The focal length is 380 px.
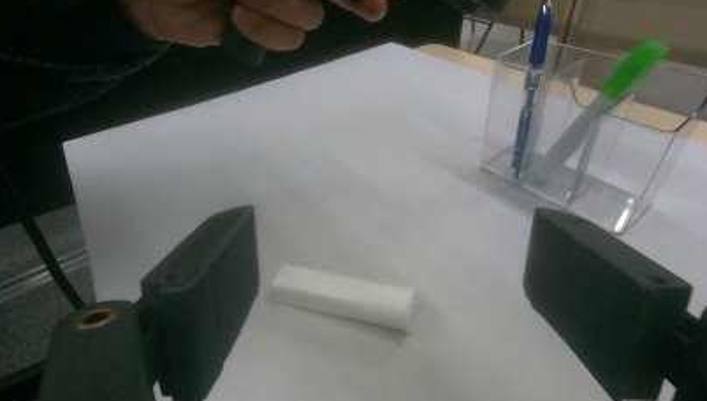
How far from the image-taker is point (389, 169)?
362 mm

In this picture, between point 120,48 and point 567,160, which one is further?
point 567,160

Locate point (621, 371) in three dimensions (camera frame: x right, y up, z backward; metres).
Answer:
(0.049, -0.031, -0.068)

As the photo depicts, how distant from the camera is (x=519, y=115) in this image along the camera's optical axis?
29.1cm

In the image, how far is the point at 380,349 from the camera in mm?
221

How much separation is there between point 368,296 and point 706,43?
5.519 feet

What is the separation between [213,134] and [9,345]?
1.160m

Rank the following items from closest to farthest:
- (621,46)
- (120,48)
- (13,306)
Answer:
1. (120,48)
2. (13,306)
3. (621,46)

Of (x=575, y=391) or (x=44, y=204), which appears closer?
(x=575, y=391)

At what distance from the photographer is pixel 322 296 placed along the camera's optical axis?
23.1 centimetres

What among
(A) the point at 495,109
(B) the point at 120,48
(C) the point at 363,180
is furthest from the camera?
(C) the point at 363,180

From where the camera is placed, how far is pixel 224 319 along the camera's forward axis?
0.260 ft

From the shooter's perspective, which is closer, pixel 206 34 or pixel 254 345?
pixel 206 34

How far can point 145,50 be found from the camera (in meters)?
0.223

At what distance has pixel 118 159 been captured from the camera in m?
0.410

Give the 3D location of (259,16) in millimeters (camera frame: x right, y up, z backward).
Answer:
(-48, 93, -194)

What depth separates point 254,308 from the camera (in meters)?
0.250

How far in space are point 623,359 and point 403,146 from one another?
1.096 ft

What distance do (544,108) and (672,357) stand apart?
0.800 ft

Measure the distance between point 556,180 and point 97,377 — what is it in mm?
310

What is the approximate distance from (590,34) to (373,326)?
1763 mm

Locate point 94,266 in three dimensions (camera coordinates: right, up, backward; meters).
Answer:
(-0.197, -0.050, -0.290)

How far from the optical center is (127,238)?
1.022ft
